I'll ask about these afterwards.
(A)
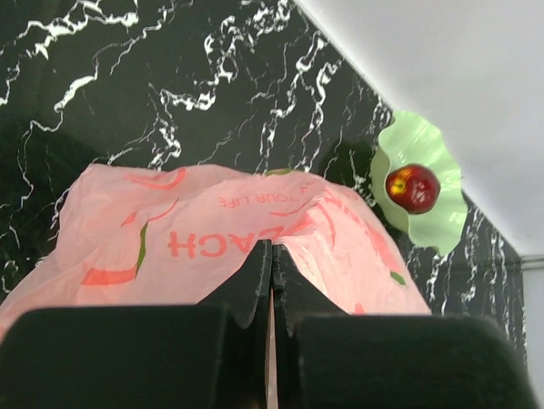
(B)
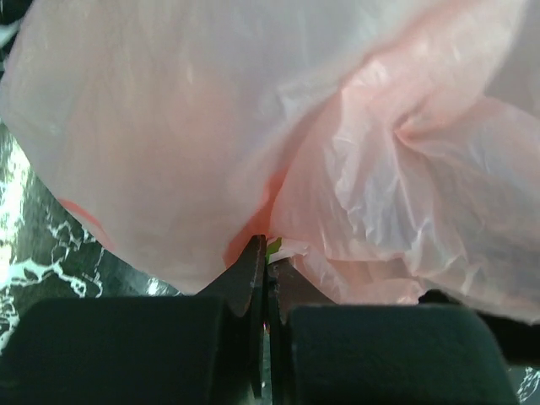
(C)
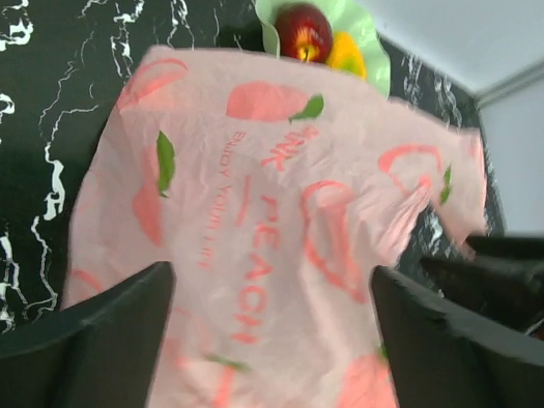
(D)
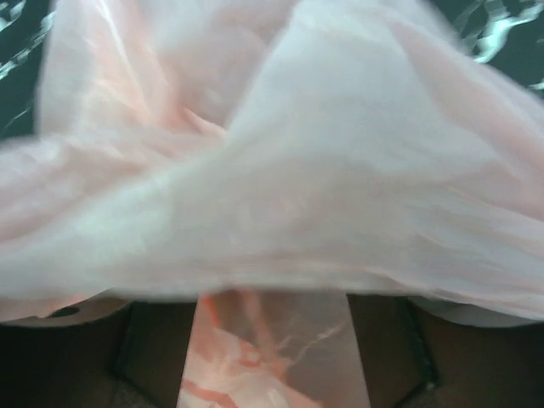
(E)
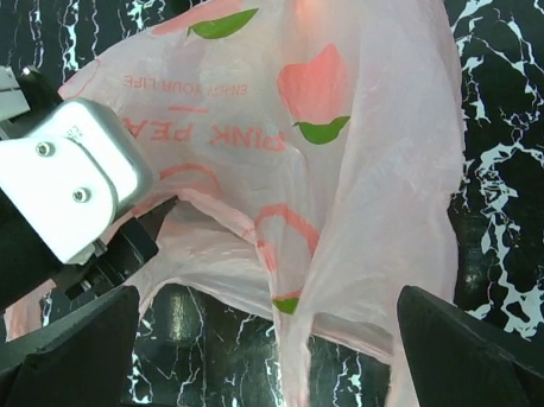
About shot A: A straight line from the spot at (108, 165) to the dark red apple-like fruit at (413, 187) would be 15.8 inches long.
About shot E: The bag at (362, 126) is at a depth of 10.7 inches.
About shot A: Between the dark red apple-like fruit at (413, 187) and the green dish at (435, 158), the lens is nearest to the dark red apple-like fruit.
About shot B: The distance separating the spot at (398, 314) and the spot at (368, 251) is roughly 5.4 inches.
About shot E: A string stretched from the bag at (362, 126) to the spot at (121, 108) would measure 6.9 inches.
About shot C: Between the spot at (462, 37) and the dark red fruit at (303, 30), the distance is 18.1 inches.
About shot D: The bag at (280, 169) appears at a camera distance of 8.0 inches.
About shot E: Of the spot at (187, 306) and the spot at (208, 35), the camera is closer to the spot at (208, 35).
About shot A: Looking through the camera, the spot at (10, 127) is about 10.7 inches away.
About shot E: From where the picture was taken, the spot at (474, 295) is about 13.6 inches away.
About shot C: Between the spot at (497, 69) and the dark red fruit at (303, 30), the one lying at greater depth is the spot at (497, 69).
